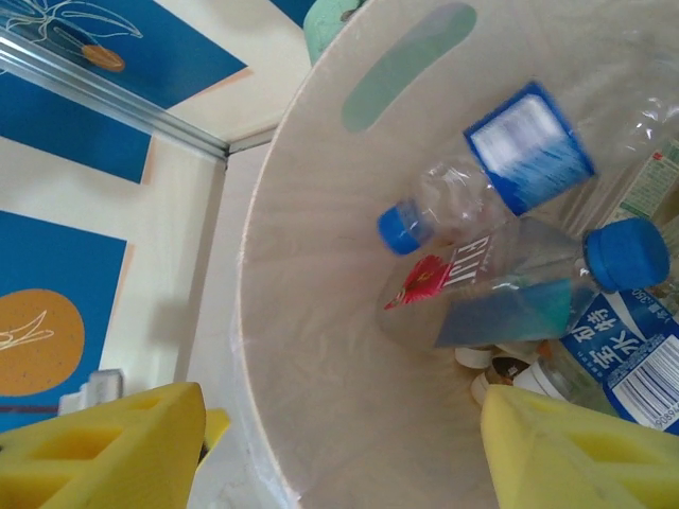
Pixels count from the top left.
- fingertips to the blue label at pixel (599, 341): 171 mm.
- the blue cap at pixel (628, 253) distance from lens: 174 mm.
- sideways move to the blue cap at pixel (628, 253): Right by 121 mm.
